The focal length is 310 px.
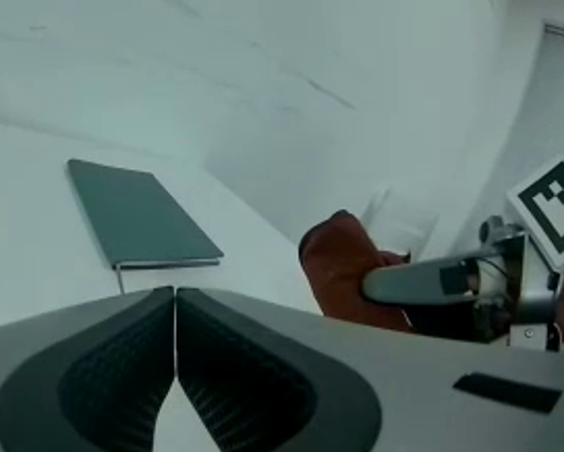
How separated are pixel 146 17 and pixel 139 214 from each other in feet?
1.235

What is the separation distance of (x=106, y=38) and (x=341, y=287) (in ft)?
1.726

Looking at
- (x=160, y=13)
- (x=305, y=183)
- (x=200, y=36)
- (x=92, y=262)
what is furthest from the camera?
(x=305, y=183)

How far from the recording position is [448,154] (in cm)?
217.9

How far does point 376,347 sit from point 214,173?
2.415 feet

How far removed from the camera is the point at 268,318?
9.8 cm

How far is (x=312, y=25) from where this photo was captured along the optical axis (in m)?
0.738

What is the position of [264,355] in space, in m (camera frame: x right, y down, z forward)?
(-0.003, 0.033, 0.082)

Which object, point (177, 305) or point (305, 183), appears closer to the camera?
point (177, 305)

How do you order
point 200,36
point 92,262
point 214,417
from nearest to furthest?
point 214,417
point 92,262
point 200,36

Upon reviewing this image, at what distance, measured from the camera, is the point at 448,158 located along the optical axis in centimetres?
224.2

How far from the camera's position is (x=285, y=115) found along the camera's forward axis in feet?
2.766

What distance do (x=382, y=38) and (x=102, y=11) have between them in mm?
941

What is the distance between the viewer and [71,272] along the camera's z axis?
0.248 metres

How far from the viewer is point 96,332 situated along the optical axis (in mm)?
75

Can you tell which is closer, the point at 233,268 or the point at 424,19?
the point at 233,268

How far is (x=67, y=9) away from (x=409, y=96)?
1.364 meters

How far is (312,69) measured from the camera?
82.4 cm

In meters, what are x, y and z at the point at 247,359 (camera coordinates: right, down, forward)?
(-0.008, 0.036, 0.086)

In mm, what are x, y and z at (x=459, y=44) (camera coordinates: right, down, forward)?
(1032, -904, 1532)

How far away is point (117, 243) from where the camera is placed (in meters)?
0.306

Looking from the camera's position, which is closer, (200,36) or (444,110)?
(200,36)

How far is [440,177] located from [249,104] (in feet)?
6.392
